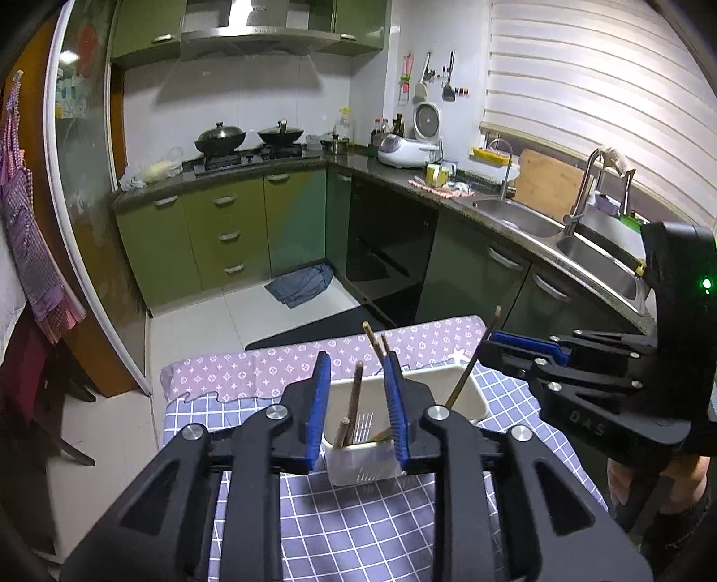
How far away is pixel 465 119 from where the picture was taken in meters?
1.241

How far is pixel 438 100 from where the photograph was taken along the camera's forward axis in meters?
1.319

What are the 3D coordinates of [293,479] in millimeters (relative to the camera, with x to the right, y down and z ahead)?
(-77, 229, 278)

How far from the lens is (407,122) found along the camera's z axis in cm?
155.5

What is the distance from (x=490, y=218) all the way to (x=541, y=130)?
2.333ft

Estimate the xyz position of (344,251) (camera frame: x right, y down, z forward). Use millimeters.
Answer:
(-67, -259, 1694)

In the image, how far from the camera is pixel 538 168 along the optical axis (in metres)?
1.000

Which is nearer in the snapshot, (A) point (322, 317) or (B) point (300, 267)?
(A) point (322, 317)

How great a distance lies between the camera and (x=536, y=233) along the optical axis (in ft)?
2.654

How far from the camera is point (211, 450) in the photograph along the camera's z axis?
0.063 meters

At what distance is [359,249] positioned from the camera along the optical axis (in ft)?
5.066

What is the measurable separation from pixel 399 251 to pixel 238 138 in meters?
1.141

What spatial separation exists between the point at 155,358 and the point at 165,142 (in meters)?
1.363

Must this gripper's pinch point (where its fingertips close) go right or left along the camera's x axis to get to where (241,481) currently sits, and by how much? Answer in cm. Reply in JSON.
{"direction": "left", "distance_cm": 2.7}

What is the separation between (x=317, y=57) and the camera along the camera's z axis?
148.9 centimetres

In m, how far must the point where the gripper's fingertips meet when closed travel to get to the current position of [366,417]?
0.150

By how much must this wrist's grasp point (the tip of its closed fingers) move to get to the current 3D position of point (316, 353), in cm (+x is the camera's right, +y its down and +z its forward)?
(-6.6, 6.6, 31.9)

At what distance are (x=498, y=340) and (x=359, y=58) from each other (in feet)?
7.596

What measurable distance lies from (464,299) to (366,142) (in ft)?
4.826

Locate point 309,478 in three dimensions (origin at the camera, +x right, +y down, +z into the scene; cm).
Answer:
(-5.6, 22.8, 28.0)

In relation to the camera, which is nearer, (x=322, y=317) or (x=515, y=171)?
(x=515, y=171)

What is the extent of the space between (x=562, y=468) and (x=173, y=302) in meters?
1.877

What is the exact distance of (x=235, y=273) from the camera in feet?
5.358

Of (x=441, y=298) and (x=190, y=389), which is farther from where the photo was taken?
(x=441, y=298)

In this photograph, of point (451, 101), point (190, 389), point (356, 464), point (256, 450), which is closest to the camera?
point (256, 450)

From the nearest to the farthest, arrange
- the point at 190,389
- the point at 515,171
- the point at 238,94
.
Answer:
the point at 190,389 < the point at 515,171 < the point at 238,94

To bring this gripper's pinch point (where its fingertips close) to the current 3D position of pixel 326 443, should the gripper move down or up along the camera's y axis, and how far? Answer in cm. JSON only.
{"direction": "down", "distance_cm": 7.5}
